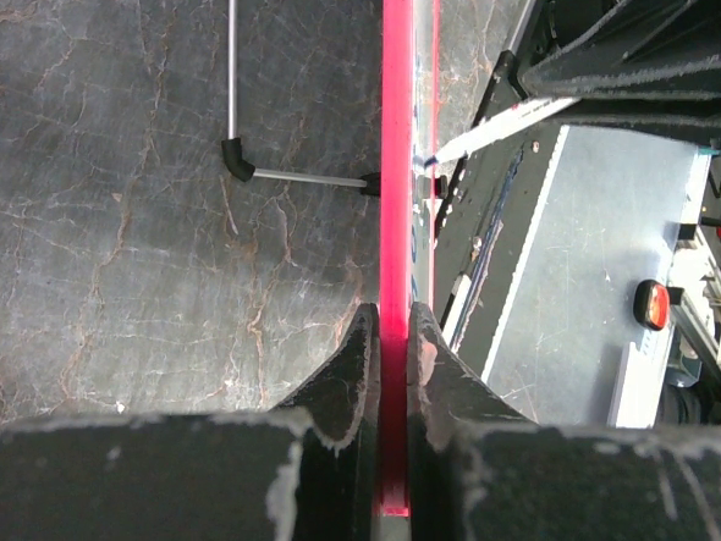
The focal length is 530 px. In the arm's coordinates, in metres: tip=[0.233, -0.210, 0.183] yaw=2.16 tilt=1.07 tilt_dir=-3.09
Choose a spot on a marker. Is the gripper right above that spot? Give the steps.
Marker: pixel (532, 110)
Where the gripper would land: (169, 279)
Error right in the image ≈ 0.096 m
Error up in the image ≈ 0.075 m
Image right, in the arm's axes = (cos(yaw), sin(yaw)) = (cos(2.16), sin(2.16)) = (-0.556, 0.831)
Image up, in the arm's axes = (-sin(yaw), cos(yaw)) = (-0.831, -0.556)
Move = error right * image right + error up * image up = 0.096 * (-0.556, 0.831) + 0.075 * (-0.831, -0.556) = (-0.116, 0.038) m
Target = tip + move = (0.233, -0.210) + (-0.116, 0.038) = (0.117, -0.172) m
Distance to move = sqrt((-0.116)^2 + 0.038^2) = 0.122 m
Lined up (within 0.02 m)? 0.122 >= 0.02, so no
